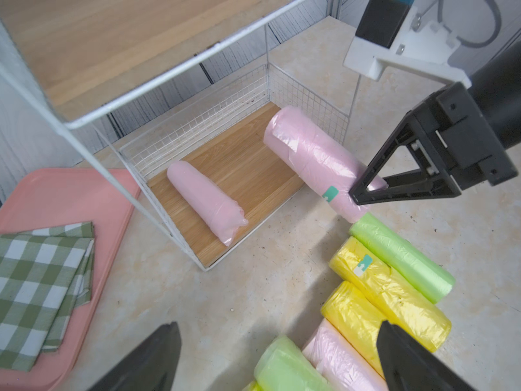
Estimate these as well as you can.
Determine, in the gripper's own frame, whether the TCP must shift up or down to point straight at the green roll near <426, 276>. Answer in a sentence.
Move the gripper down.
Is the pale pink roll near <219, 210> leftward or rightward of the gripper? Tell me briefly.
The pale pink roll near <219, 210>? left.
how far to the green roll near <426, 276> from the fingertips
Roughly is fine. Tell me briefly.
Something like 244 millimeters.
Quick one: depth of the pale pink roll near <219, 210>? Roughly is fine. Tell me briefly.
About 295 millimeters from the camera.
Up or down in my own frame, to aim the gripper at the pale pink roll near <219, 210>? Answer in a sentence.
Move down.
